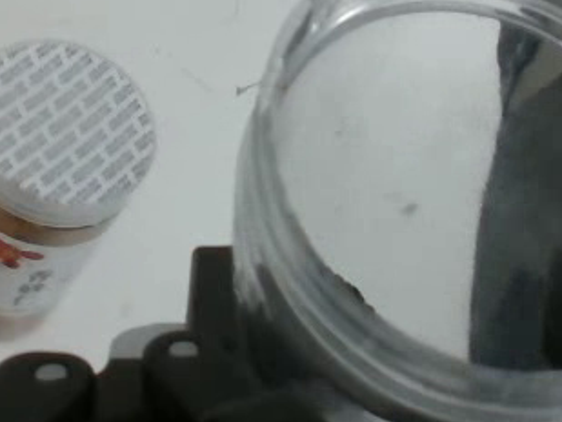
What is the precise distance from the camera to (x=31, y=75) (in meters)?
0.358

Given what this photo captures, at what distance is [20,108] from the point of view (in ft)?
1.152

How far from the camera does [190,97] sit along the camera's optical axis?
1.766 feet

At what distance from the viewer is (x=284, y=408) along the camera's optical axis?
12.1 cm

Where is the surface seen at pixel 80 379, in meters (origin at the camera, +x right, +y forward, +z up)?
(-0.025, 0.137, -0.021)

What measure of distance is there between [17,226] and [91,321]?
0.113m

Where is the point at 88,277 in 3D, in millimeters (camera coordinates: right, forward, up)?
(-82, 467, -29)

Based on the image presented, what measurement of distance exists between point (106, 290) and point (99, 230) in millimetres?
106

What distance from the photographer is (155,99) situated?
0.529 m

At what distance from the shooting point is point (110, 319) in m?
0.462

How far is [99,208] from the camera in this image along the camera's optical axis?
1.146 feet

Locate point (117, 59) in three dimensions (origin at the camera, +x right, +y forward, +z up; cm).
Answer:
(-8.0, 52.9, 7.4)

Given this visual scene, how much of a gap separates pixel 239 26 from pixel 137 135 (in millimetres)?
225

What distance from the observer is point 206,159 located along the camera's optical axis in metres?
0.525

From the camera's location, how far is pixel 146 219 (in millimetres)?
494
